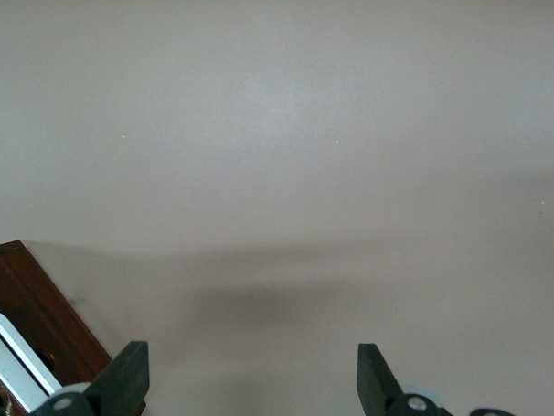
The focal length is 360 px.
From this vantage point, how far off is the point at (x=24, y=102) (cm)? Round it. 54 centimeters
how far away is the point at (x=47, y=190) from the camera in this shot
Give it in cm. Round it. 56 centimeters
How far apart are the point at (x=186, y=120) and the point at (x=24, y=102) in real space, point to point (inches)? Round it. 10 inches
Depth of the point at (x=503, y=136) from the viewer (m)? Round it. 0.56 meters
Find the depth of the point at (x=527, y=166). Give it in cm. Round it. 56 centimeters
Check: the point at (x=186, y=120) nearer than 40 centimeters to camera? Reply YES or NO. NO
